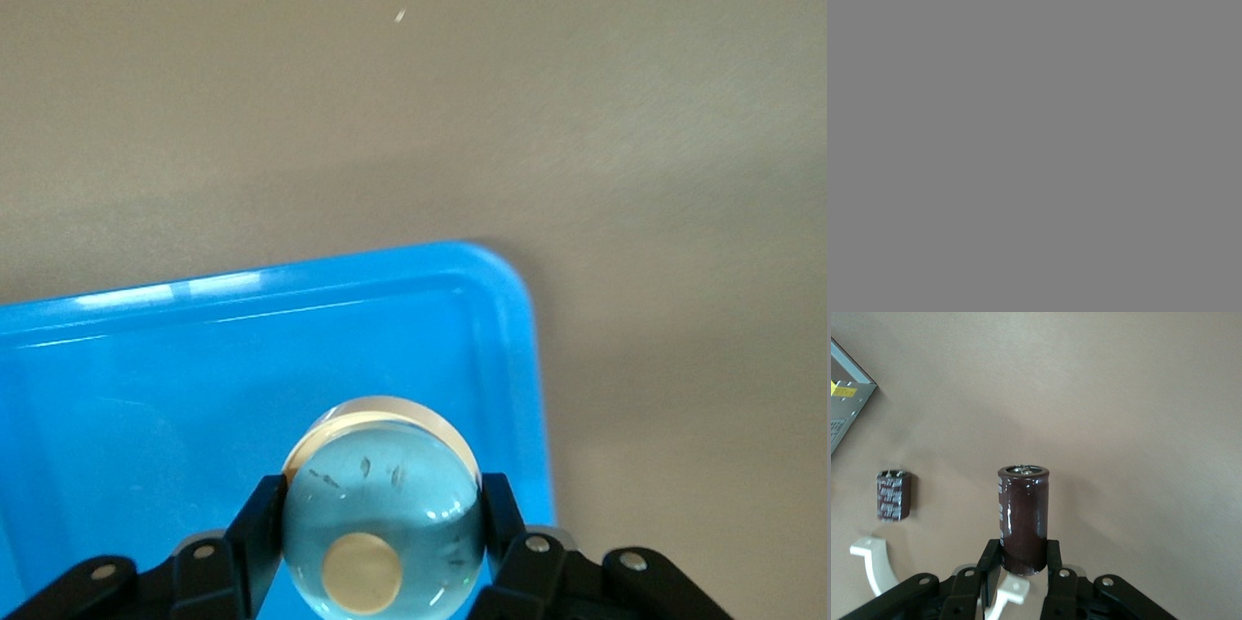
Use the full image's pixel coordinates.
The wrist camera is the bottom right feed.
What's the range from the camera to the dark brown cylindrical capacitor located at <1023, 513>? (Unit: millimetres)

About 143 mm

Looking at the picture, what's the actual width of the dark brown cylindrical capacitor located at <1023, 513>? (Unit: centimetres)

About 2.9 cm

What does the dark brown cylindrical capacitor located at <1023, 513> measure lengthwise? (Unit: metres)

About 0.067 m

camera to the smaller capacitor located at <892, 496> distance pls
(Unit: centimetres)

About 24.3 cm

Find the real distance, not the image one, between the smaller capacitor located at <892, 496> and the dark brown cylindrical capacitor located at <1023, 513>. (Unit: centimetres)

About 16.7 cm

